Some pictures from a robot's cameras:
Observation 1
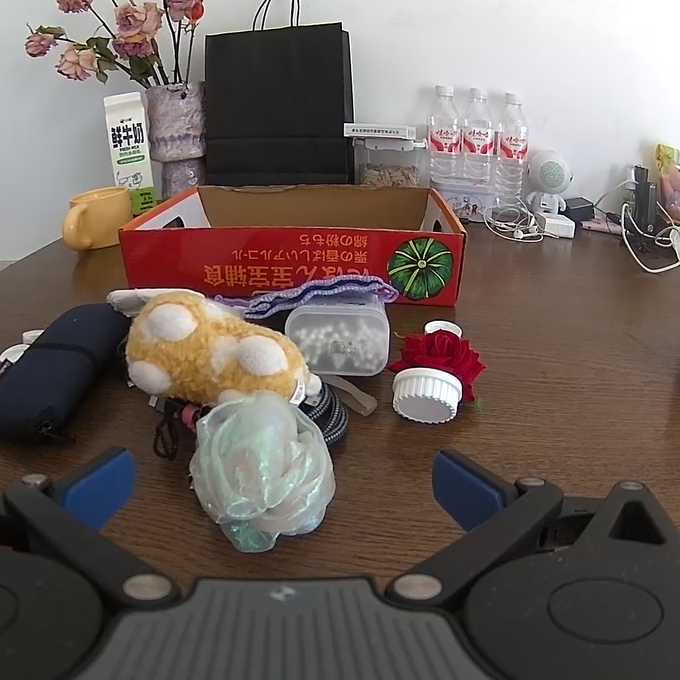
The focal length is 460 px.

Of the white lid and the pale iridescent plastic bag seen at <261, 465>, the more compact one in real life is the white lid.
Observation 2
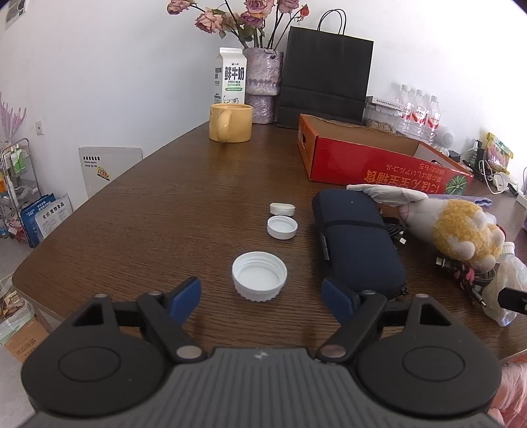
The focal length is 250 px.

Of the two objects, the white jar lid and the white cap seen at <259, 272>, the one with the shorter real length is the white jar lid.
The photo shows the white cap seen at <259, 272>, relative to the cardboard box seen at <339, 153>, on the left.
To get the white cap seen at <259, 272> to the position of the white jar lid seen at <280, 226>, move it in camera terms 2.1 cm right, 3.4 cm up and 5.6 cm forward.
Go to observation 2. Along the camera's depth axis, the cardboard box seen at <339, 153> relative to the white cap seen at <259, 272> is farther.
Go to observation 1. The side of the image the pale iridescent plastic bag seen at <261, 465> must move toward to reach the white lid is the right.
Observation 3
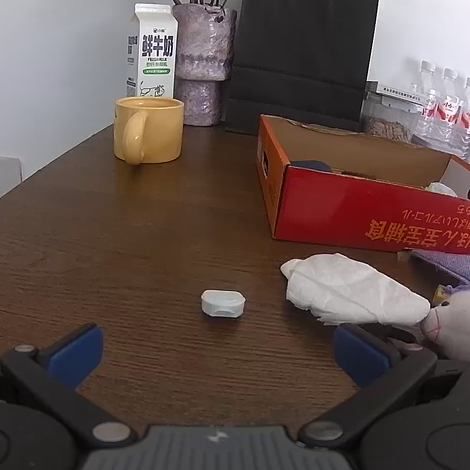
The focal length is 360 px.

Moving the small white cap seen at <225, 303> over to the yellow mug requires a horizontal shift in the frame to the left.
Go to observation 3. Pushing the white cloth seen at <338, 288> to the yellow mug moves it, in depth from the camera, farther
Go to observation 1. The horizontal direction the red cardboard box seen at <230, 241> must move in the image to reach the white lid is right.
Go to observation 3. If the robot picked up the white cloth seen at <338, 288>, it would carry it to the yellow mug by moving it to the left in the frame.
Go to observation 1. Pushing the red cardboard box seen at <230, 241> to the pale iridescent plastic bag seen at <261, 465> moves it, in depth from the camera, closer
